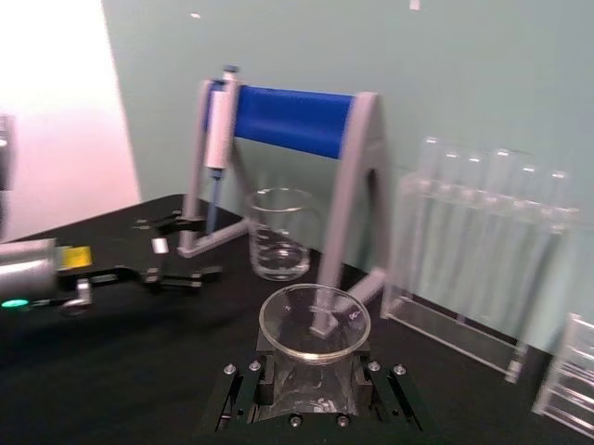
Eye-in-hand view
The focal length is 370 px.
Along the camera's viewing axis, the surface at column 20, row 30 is seven hundred sixty-eight millimetres out.
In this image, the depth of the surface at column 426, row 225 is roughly four hundred fifty-three millimetres.
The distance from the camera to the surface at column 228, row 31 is six hundred millimetres.
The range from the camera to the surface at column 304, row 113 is four hundred twenty millimetres.
